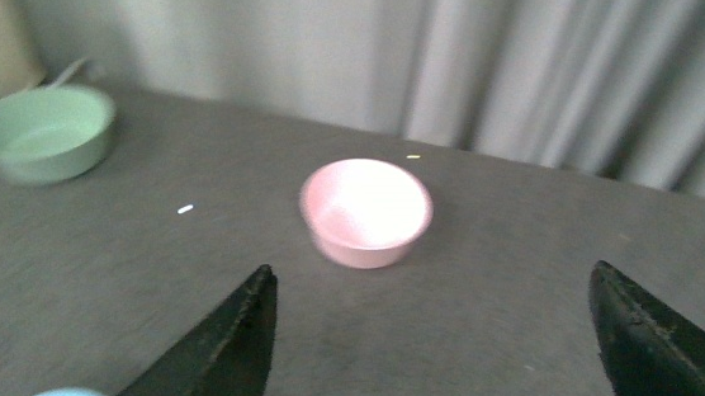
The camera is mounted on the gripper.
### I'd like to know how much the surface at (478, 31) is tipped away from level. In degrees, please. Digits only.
89

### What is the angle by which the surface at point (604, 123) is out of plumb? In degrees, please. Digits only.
4

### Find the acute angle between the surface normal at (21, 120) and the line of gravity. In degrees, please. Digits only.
48

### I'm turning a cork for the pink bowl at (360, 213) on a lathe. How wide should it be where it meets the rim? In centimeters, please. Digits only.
11.3

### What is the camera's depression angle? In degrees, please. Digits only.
44

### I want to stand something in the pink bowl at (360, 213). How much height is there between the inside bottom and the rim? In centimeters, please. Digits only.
4.3

